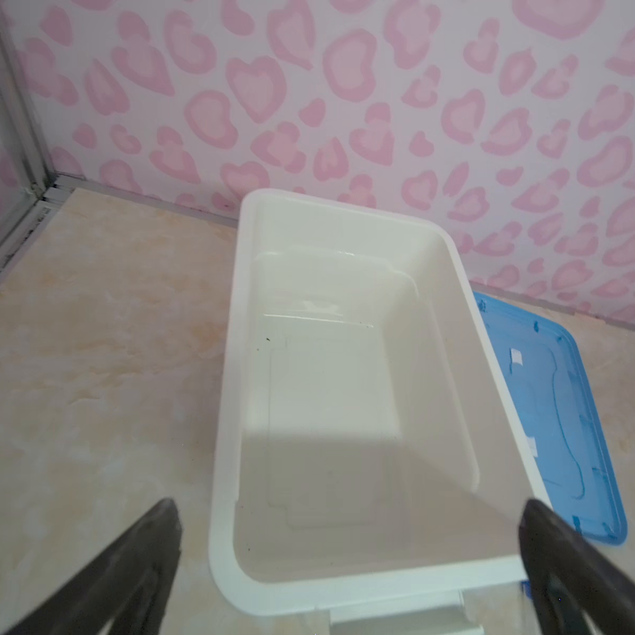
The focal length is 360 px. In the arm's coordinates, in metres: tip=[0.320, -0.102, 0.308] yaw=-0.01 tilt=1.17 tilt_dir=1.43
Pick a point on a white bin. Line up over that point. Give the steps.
White bin: pixel (379, 474)
Spot straight below the gripper: (268, 575)
Error right in the picture: about 0.137 m
Error up in the picture: about 0.106 m
Picture right, in the arm's axes = (cos(yaw), sin(yaw)) = (cos(-0.01), sin(-0.01)) = (1.000, -0.010)
Picture up, in the arm's axes = (-sin(yaw), cos(yaw)) = (0.010, 1.000)
Move = error right * picture right + error up * picture up = 0.137 * (1.000, -0.010) + 0.106 * (0.010, 1.000) = (0.138, 0.105) m
New position = tip + move = (0.320, -0.102) + (0.138, 0.105) = (0.458, 0.003) m
Length of the move = sqrt(0.138^2 + 0.105^2) = 0.173 m
Already lined up (within 0.02 m)? 0.173 >= 0.02, so no
